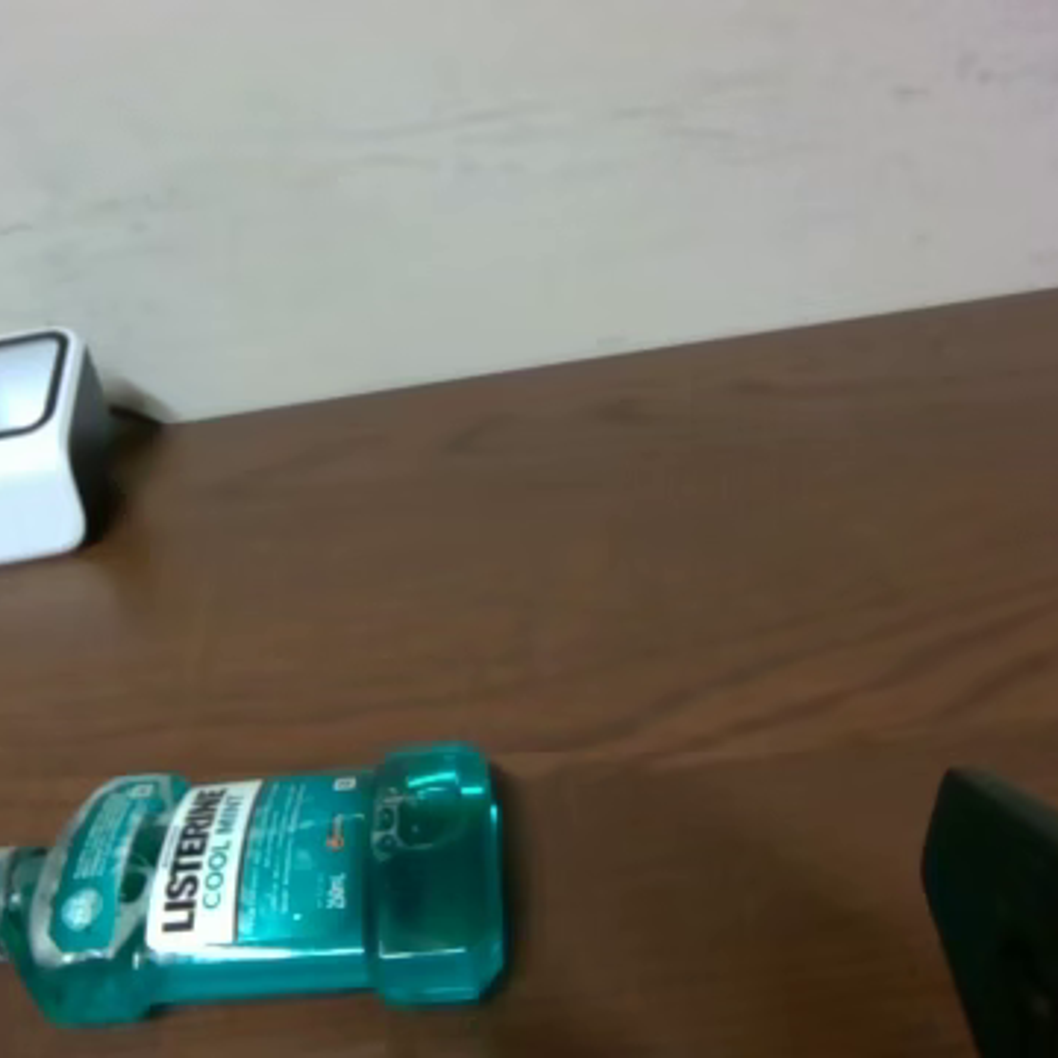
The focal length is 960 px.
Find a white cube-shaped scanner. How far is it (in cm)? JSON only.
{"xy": [4, 468], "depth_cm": 46.7}
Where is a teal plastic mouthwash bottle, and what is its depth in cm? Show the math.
Pixel: (298, 883)
Opposite edges: (224, 784), (237, 998)
Size in pixels = √((237 - 224)² + (998 - 784)²) = 214 px
Actual size ≈ 5.9 cm
Distance = focal length · actual size / size in pixels = 960 · 5.9 / 214 = 26.5 cm
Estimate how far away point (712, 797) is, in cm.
29.8
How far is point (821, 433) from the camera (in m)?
0.476
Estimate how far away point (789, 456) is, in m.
0.462
